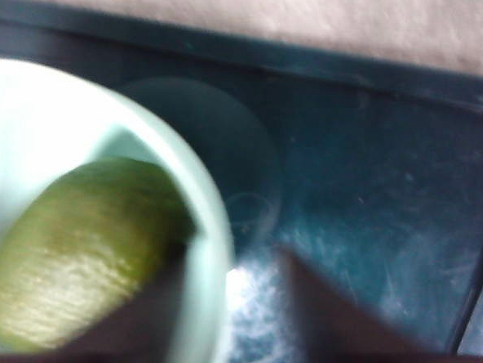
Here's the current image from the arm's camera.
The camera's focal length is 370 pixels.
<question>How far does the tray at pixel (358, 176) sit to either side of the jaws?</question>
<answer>42 millimetres right, approximately.</answer>
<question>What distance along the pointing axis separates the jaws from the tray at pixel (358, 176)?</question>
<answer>Looks like 14 millimetres.</answer>
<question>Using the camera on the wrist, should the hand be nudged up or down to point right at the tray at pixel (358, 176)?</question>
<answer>Up, as the camera sees it.</answer>
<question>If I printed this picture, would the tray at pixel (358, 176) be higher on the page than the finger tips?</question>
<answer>Yes.</answer>
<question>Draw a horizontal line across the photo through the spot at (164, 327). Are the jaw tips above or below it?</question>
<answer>In the photo, the jaw tips are above the spot at (164, 327).</answer>
